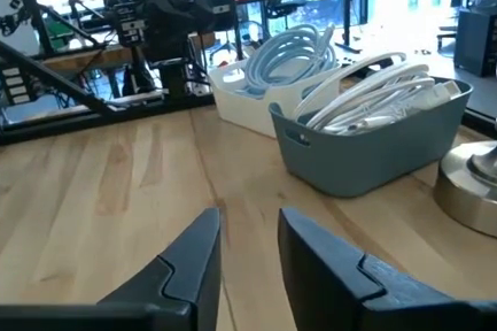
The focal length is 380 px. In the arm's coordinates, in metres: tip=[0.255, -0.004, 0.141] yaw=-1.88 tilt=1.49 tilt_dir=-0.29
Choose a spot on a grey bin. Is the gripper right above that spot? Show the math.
Grey bin: at (344, 164)
Going straight down, the gripper lands: below the image
Offset right in the image ~ 0.088 m
Offset up in the image ~ 0.235 m
Image right, in the arm's axes = (cos(yaw), sin(yaw)) = (cos(-1.88), sin(-1.88)) = (-0.304, -0.953)
Image up, in the arm's axes = (-sin(yaw), cos(yaw)) = (0.953, -0.304)
Move = offset right * image right + offset up * image up = 0.088 * (-0.304, -0.953) + 0.235 * (0.953, -0.304) = (0.197, -0.155) m
Goal = tip + move = (0.255, -0.004) + (0.197, -0.155) = (0.452, -0.159) m
Length of the move = sqrt(0.197**2 + (-0.155)**2) = 0.251 m
Lined up (within 0.02 m)? 0.251 >= 0.02, so no
